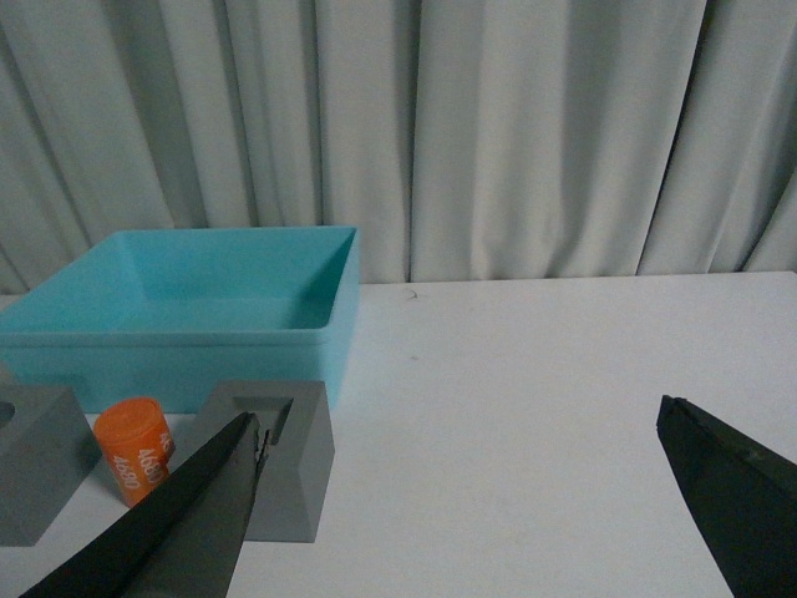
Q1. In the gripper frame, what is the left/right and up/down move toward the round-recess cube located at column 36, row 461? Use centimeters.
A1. left 28.1 centimeters and down 21.7 centimeters

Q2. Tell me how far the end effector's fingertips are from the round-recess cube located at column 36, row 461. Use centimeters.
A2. 40.0 centimeters

